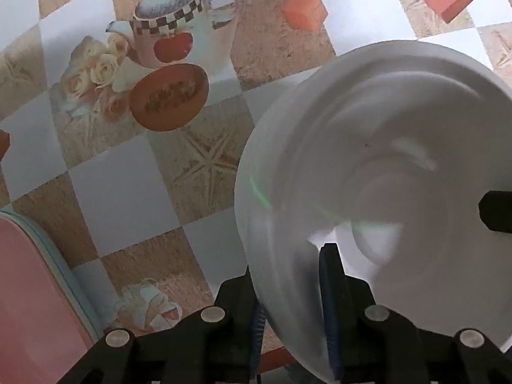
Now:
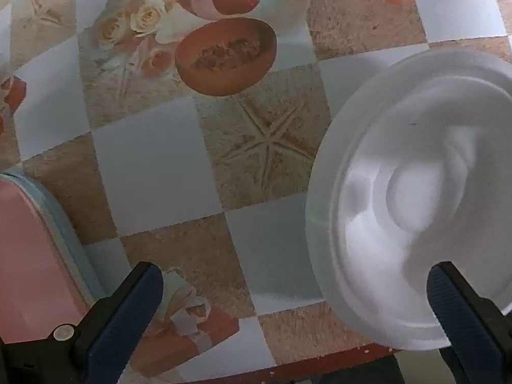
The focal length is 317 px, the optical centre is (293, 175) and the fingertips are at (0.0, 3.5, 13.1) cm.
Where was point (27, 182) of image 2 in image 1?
[20, 218]
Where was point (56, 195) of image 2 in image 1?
[44, 228]
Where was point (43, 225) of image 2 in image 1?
[39, 255]
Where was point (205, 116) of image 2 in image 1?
[157, 148]
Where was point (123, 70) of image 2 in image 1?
[89, 117]
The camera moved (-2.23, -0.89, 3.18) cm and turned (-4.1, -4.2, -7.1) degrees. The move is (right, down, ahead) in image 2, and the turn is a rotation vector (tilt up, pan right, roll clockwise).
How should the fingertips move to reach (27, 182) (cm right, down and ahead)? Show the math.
Same point in image 1: (20, 218)
Lens distortion: too large to triangulate
Depth by eye ≈ 14.0 cm
Right of the camera ≈ -16.0 cm
Down from the camera ≈ 0.4 cm
Offset = (right, down, depth) - fingertips = (-16.0, 0.4, 14.0) - (0.0, 3.5, 13.1) = (-16.0, -3.1, 0.9) cm
Would the fingertips close on that exact spot? no
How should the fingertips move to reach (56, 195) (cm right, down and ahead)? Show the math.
Same point in image 1: (44, 228)
Lens distortion: too large to triangulate
Depth by eye ≈ 15.6 cm
Right of the camera ≈ -14.7 cm
Down from the camera ≈ 1.2 cm
Offset = (right, down, depth) - fingertips = (-14.7, 1.2, 15.6) - (0.0, 3.5, 13.1) = (-14.7, -2.3, 2.5) cm
Would the fingertips close on that exact spot? no
